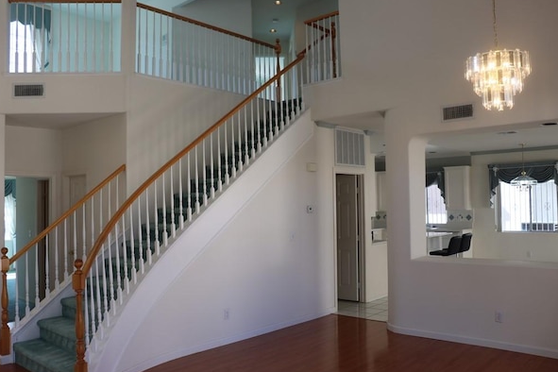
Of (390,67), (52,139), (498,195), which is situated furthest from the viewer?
(498,195)

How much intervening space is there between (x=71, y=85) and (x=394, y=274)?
4667 millimetres

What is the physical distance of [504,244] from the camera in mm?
9756

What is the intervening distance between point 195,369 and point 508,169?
7.64 metres

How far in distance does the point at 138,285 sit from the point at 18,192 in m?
4.75

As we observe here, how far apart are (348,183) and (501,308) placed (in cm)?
329

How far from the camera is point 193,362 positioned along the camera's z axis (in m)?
4.69

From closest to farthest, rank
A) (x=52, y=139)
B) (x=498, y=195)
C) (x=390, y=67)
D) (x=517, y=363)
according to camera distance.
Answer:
1. (x=517, y=363)
2. (x=390, y=67)
3. (x=52, y=139)
4. (x=498, y=195)

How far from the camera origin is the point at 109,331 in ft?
13.5

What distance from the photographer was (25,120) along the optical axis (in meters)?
6.26

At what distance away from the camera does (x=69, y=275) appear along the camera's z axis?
577 centimetres

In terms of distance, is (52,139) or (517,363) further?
(52,139)

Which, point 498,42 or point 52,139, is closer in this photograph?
point 498,42

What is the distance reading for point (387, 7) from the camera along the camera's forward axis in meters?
5.82

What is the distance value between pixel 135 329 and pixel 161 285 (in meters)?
0.48

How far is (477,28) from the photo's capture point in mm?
5103

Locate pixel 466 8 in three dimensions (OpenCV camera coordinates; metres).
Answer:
(2.09, -1.98, 5.17)

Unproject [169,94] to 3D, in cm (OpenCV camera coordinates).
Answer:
(-147, -122, 631)

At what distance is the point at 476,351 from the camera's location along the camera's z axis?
4.90 meters

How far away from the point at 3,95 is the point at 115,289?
9.62 feet

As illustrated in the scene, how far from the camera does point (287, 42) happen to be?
11.5m

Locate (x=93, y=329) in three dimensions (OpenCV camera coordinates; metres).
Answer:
(-1.60, 1.23, 4.03)

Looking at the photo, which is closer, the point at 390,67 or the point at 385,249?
the point at 390,67
